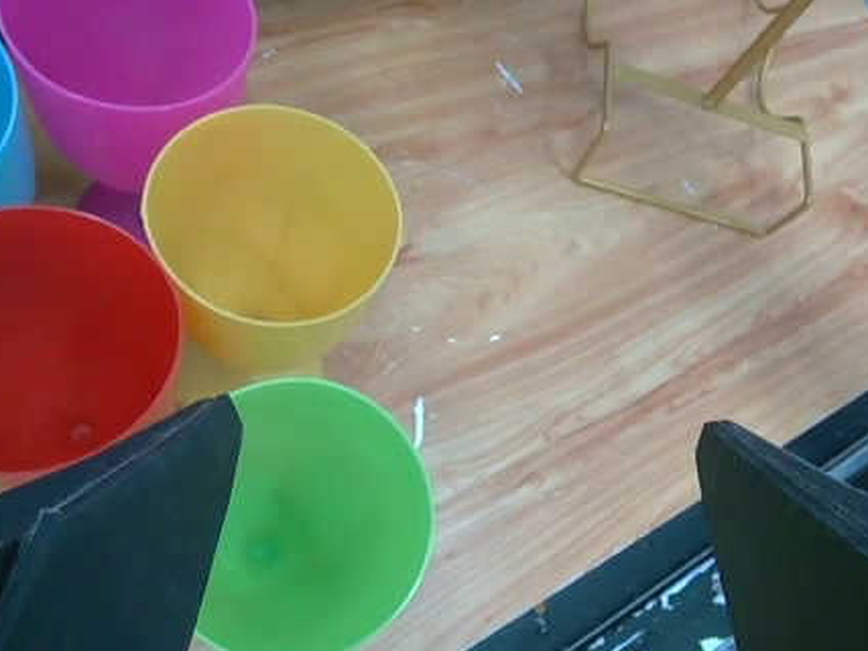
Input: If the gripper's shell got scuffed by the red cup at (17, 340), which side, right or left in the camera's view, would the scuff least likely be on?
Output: right
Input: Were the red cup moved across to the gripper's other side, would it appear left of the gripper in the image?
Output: no
